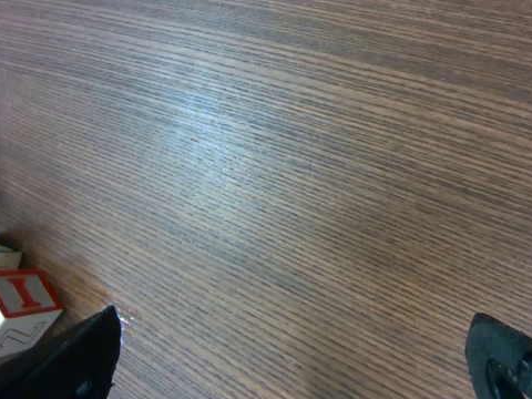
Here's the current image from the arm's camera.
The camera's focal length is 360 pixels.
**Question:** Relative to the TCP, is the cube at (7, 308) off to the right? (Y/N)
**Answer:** N

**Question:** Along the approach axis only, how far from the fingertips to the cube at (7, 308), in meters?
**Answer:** 0.053 m

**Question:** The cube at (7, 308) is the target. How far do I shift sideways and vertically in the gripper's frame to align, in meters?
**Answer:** 0.130 m to the left, then 0.041 m down

